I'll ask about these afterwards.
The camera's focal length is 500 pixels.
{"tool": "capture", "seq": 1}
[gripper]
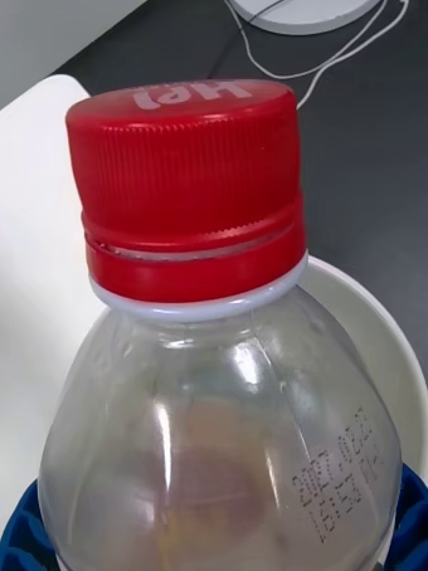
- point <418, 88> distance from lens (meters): 1.45
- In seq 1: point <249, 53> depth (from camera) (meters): 1.62
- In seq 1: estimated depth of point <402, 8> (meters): 1.57
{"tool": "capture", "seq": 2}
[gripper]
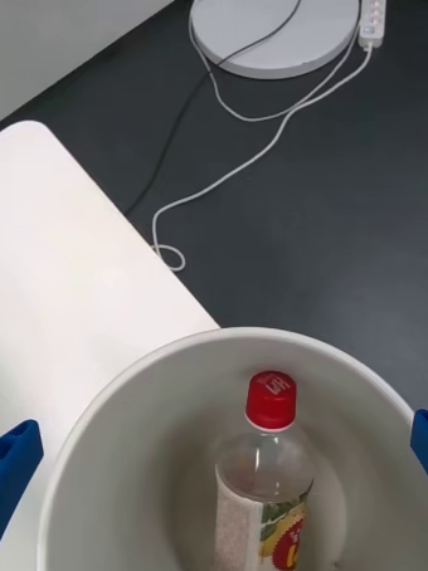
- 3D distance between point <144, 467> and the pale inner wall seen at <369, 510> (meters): 0.17
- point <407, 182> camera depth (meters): 1.41
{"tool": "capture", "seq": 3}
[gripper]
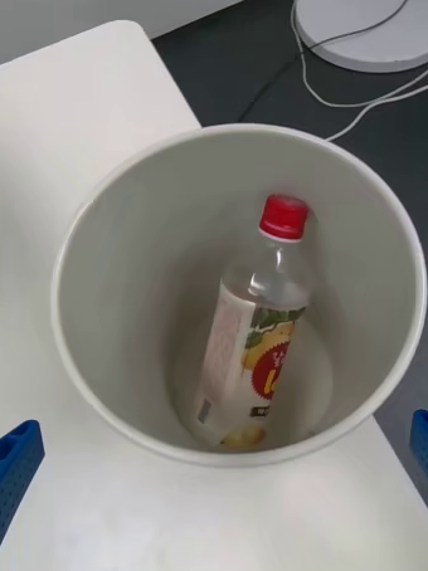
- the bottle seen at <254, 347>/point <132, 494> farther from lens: point <132, 494>
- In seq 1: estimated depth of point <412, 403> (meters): 0.27
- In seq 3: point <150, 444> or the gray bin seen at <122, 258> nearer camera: point <150, 444>
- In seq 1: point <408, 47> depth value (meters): 1.51
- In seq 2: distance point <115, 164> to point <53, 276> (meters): 1.07
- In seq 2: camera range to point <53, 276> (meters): 0.58
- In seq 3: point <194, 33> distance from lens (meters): 1.84
